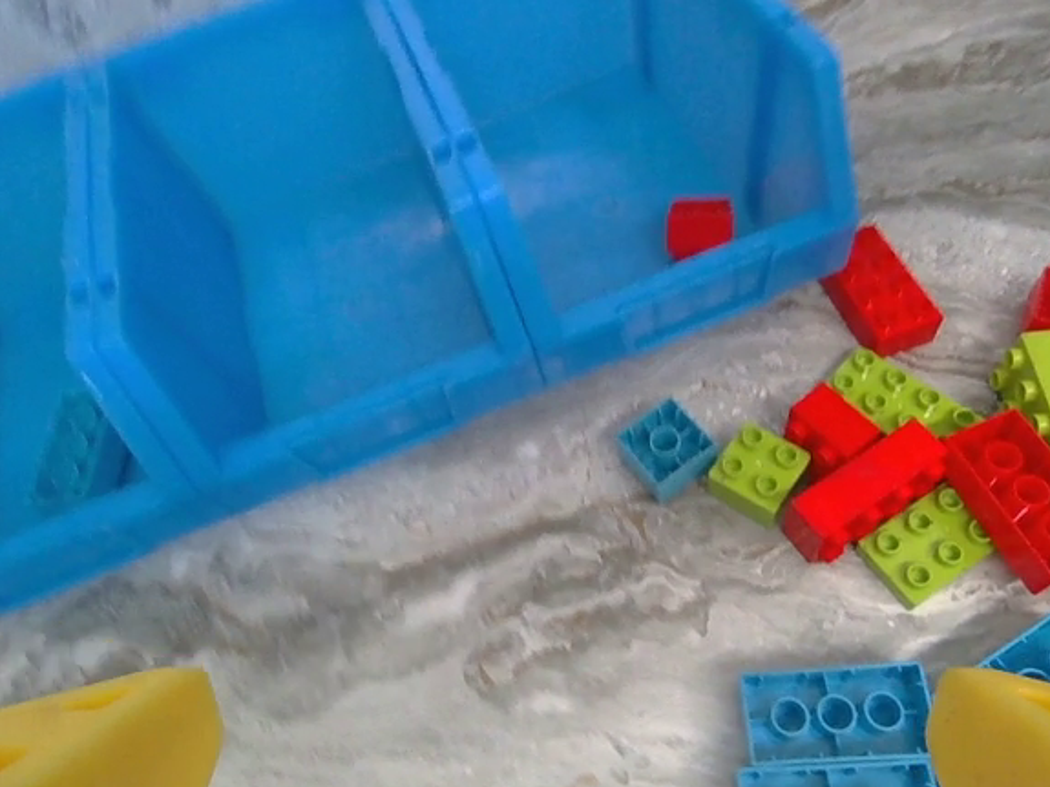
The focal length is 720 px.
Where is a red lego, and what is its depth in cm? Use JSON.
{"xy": [700, 227], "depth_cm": 35.7}
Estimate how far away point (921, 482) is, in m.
0.285
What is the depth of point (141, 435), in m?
0.281
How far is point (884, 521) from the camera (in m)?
0.289
